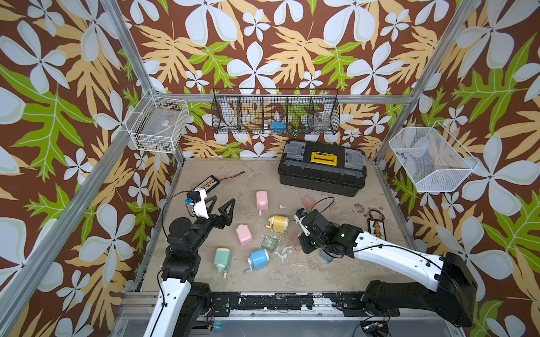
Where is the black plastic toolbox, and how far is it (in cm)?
(333, 168), 95.1 cm
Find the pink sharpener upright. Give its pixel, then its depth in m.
(261, 196), 0.972 m
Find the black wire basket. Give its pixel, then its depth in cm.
(281, 112), 100.2 cm
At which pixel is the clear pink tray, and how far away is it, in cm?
(308, 201), 104.1 cm
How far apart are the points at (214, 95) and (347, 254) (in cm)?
82.3
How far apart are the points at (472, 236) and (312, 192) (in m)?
0.611
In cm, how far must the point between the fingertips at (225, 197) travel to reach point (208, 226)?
12.0
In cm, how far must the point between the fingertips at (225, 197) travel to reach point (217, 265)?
28.0
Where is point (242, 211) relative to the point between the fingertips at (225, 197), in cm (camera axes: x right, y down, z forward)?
2.0, 9.4, 29.9
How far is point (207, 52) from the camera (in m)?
0.812
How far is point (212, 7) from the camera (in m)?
0.701
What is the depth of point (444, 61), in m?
0.805
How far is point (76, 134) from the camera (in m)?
0.576
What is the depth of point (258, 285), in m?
0.805
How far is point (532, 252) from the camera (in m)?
0.512
